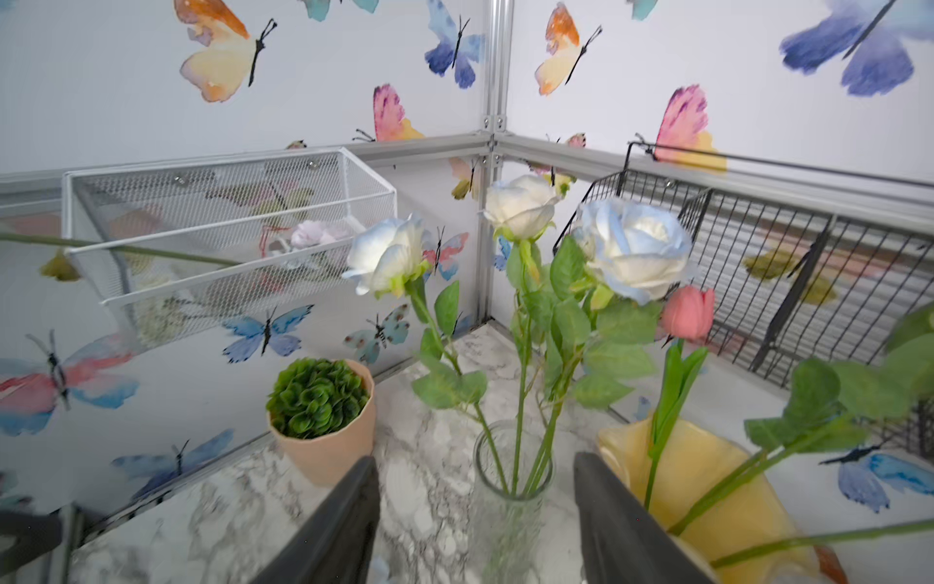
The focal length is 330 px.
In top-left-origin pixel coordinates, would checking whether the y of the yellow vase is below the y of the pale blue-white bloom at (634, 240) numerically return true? no
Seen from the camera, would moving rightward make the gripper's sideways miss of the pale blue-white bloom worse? no
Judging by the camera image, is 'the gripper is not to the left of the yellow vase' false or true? false
